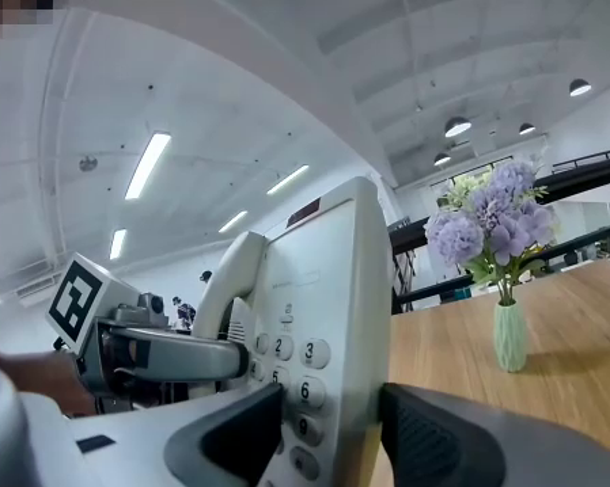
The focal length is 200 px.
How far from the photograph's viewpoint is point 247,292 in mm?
128

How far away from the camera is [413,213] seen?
5487 millimetres

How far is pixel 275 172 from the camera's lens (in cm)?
503.3

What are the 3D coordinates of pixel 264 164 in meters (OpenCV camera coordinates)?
(-0.939, -1.808, 4.698)

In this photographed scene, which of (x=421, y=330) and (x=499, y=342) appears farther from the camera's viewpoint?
(x=421, y=330)

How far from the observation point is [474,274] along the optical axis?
0.19 metres

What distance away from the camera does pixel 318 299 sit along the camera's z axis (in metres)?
0.10

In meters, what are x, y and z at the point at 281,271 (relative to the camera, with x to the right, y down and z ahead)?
(-0.013, 0.016, 0.117)

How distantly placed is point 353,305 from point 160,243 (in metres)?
6.25

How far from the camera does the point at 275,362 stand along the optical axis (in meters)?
0.10

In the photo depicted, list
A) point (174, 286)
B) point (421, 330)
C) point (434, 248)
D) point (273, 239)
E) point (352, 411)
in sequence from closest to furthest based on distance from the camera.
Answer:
point (352, 411)
point (273, 239)
point (434, 248)
point (421, 330)
point (174, 286)

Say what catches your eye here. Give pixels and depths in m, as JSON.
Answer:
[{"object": "telephone", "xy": [319, 377], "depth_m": 0.077}, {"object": "vase", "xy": [511, 335], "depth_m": 0.189}]

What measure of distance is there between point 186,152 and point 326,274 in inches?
164.72

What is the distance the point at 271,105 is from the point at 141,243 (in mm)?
4330

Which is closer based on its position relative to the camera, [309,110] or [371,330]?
[371,330]

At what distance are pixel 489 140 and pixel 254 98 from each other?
5967mm

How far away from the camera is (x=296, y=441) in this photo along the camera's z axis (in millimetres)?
70

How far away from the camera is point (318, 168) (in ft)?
16.75
